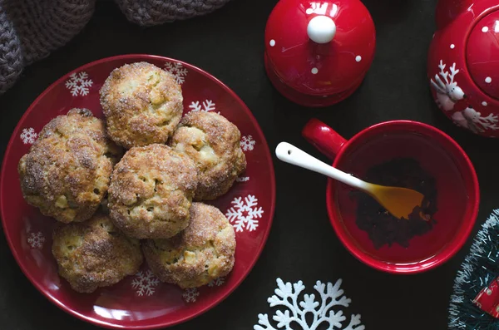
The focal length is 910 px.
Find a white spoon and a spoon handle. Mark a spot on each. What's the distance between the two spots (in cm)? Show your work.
White spoon: pixel (378, 192), depth ≈ 65.7 cm
Spoon handle: pixel (316, 165), depth ≈ 64.1 cm
Gap in the image plane ≈ 5.0 cm
Depth gap = 65.7 − 64.1 = 1.6 cm
Total distance = √(gap in the image plane² + depth gap²) = √(5.0² + 1.6²) = 5.2 cm
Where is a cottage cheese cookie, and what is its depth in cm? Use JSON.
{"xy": [68, 167], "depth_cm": 62.0}
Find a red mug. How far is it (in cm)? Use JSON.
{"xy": [430, 160], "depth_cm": 66.6}
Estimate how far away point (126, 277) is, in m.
0.68
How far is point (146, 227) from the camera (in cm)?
61.7
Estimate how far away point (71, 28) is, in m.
0.68
